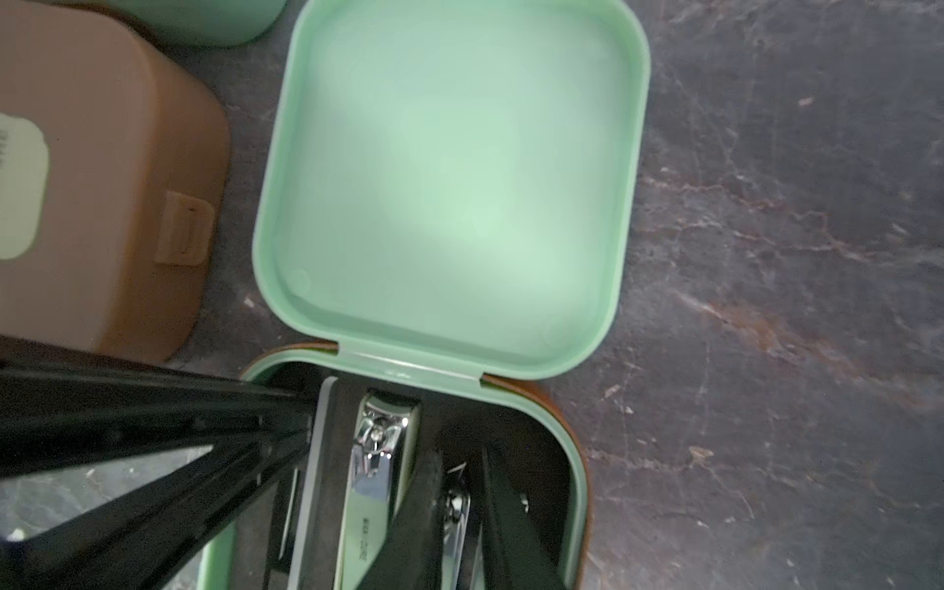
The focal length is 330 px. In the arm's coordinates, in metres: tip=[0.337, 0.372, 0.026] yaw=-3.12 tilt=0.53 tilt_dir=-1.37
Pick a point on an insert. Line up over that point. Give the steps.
Insert: pixel (510, 424)
Where the gripper would land: (470, 457)
Gap right in the image ≈ 0.013 m
Gap up in the image ≈ 0.010 m
Image right, in the arm's axes = (cos(yaw), sin(yaw)) = (cos(-3.12), sin(-3.12)) = (-1.000, -0.022)
Image up, in the arm's axes = (-sin(yaw), cos(yaw)) = (0.022, -1.000)
Move = gap right × image right + gap up × image up = 0.013 × (-1.000, -0.022) + 0.010 × (0.022, -1.000) = (-0.013, -0.010) m
Target = tip + move = (0.337, 0.372) + (-0.013, -0.010) = (0.324, 0.362) m
Length of the move = √((-0.013)² + (-0.010)²) = 0.016 m
Lined up before moving (within 0.02 m)? 0.016 < 0.02, so yes
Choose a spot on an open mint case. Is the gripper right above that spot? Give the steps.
Open mint case: pixel (449, 178)
Where the gripper would land: (470, 457)
Gap right in the image ≈ -0.006 m
Gap up in the image ≈ 0.083 m
Image right, in the arm's axes = (cos(yaw), sin(yaw)) = (cos(-3.12), sin(-3.12)) = (-1.000, -0.022)
Image up, in the arm's axes = (-sin(yaw), cos(yaw)) = (0.022, -1.000)
Move = gap right × image right + gap up × image up = -0.006 × (-1.000, -0.022) + 0.083 × (0.022, -1.000) = (0.008, -0.083) m
Target = tip + move = (0.337, 0.372) + (0.008, -0.083) = (0.345, 0.289) m
Length of the move = √(0.008² + (-0.083)²) = 0.083 m
Lined up (within 0.02 m)? 0.083 ≥ 0.02, so no
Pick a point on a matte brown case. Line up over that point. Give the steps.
Matte brown case: pixel (102, 178)
Where the gripper would land: (470, 457)
Gap right in the image ≈ -0.104 m
Gap up in the image ≈ 0.078 m
Image right, in the arm's axes = (cos(yaw), sin(yaw)) = (cos(-3.12), sin(-3.12)) = (-1.000, -0.022)
Image up, in the arm's axes = (-sin(yaw), cos(yaw)) = (0.022, -1.000)
Move = gap right × image right + gap up × image up = -0.104 × (-1.000, -0.022) + 0.078 × (0.022, -1.000) = (0.106, -0.076) m
Target = tip + move = (0.337, 0.372) + (0.106, -0.076) = (0.443, 0.296) m
Length of the move = √(0.106² + (-0.076)²) = 0.130 m
Lined up before moving (within 0.02 m)? 0.130 ≥ 0.02, so no
